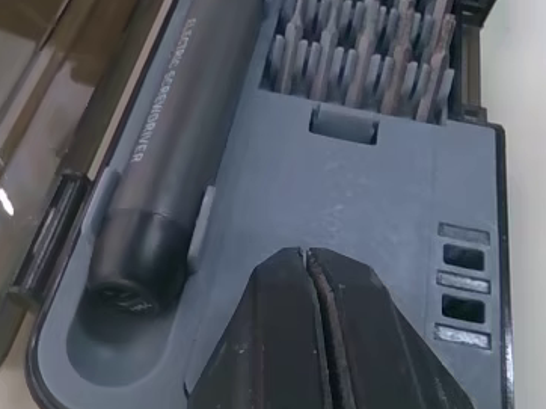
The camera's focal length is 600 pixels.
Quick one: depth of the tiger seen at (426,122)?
Can't see any tiger.
Checking: how far is the spot at (88,369) from my camera right now?
About 3.7 inches.
What's the distance to the spot at (415,290) from the camera position?
About 4.1 inches.
